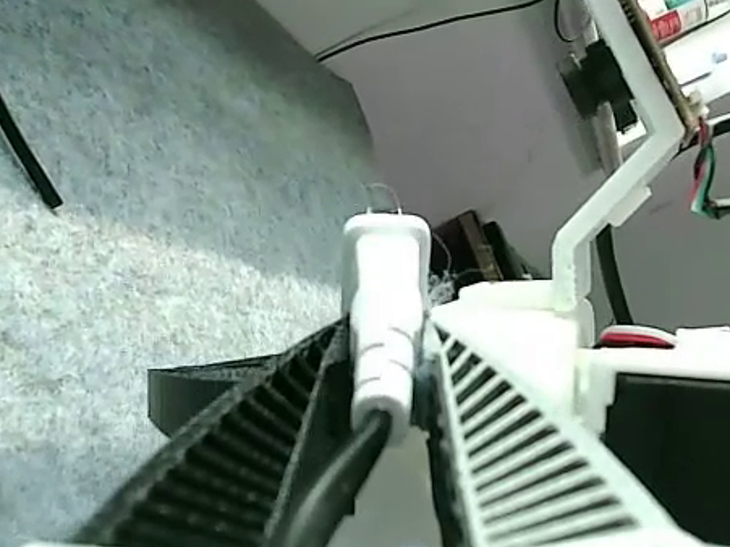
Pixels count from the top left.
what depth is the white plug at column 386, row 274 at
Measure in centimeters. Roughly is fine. Around 12 cm.
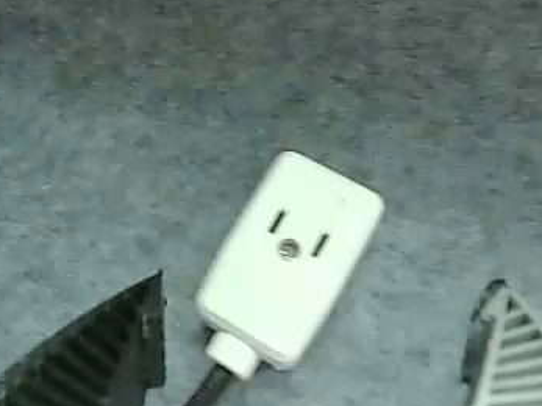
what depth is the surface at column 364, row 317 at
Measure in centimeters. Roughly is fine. Around 19 cm.
